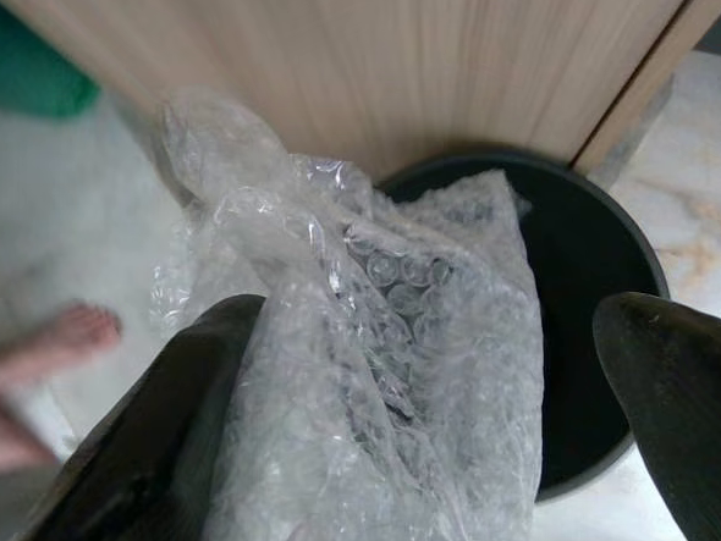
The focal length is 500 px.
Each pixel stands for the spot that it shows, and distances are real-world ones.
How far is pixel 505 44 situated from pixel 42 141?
0.868 meters

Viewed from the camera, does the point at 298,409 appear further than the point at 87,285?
No

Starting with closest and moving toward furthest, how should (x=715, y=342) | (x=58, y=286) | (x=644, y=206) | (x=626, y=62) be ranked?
(x=715, y=342) → (x=626, y=62) → (x=644, y=206) → (x=58, y=286)

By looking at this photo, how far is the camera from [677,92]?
66.6cm

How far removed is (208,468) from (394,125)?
1.343ft

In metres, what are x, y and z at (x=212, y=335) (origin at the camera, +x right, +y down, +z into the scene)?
(-0.024, 0.010, 0.078)

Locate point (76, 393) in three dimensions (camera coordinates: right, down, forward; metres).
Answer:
(-0.445, 0.193, 0.767)

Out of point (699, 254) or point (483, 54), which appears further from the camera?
point (699, 254)

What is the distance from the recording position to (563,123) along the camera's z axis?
1.154 feet

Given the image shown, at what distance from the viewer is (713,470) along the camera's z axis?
0.067m

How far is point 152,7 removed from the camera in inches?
13.98

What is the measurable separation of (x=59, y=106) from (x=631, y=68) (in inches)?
35.27

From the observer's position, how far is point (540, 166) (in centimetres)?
41.6

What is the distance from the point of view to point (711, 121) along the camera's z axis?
0.655 m

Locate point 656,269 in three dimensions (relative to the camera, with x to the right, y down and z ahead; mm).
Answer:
(240, -1, 393)

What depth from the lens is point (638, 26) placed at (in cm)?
23.6

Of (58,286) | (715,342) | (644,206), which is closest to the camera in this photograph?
(715,342)

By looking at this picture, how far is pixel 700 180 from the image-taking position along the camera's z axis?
0.650 m

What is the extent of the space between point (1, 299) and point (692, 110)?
1.105 m

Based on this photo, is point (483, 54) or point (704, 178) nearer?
point (483, 54)

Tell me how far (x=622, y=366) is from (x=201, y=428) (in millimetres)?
74

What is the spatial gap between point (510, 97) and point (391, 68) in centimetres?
8.5

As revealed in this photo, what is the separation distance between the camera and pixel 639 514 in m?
0.615
